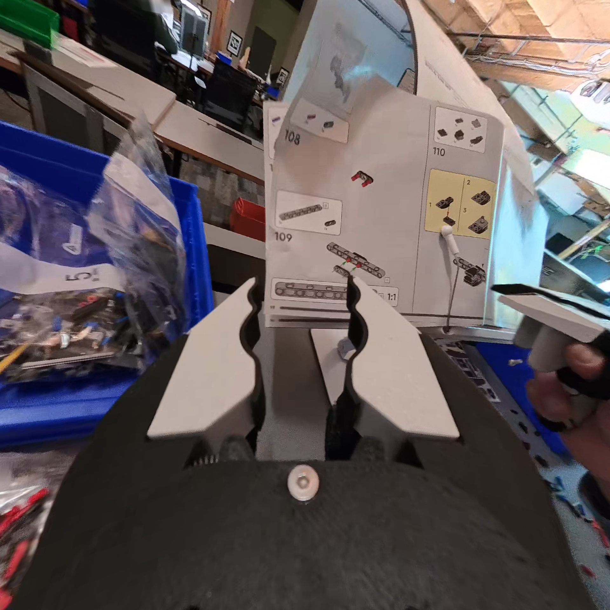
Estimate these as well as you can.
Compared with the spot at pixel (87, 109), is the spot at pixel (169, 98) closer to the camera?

no

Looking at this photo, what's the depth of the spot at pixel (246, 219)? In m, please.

2.056 m

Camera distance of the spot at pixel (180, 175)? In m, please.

2.432 m

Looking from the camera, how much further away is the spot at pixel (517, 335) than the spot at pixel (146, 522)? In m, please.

0.212 m

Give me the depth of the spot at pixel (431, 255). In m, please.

0.235 m

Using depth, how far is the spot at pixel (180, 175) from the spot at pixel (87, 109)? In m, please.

2.366 m

